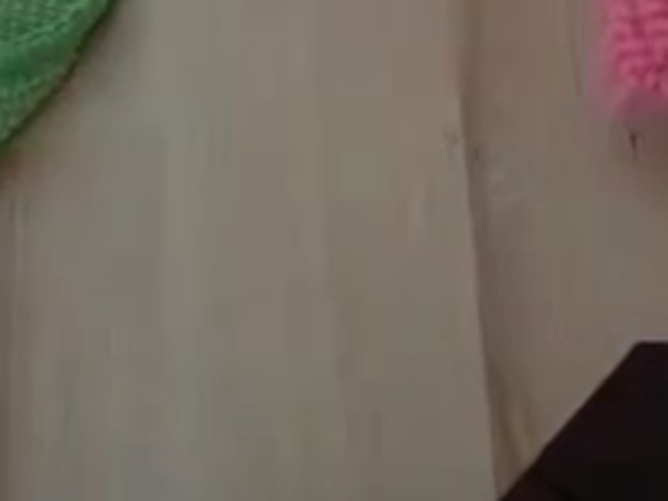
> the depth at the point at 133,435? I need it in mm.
158
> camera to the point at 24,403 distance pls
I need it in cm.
16.6
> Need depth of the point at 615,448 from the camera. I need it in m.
0.076
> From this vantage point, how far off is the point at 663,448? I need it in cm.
7.6
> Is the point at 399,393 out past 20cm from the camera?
no
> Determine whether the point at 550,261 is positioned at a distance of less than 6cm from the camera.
no
